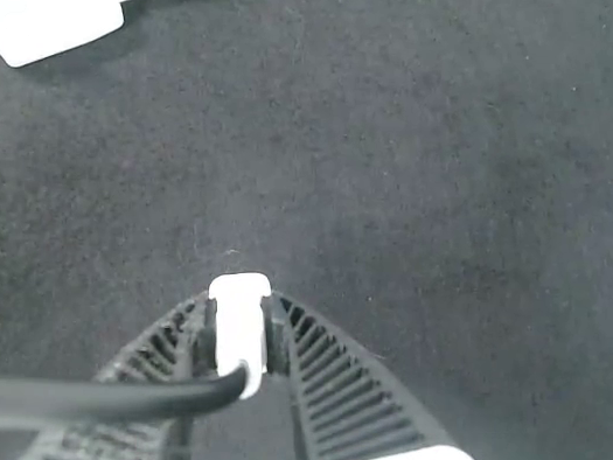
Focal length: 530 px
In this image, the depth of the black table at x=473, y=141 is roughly 22.5 cm.
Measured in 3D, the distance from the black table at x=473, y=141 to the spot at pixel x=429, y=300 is 7.0 cm.
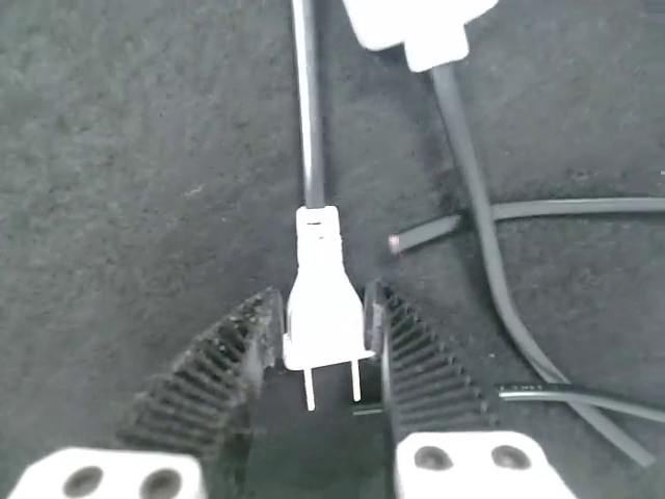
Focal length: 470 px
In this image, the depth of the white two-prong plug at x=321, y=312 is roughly 11.2 cm.
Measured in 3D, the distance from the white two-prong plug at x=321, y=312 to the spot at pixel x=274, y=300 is 1.3 cm.
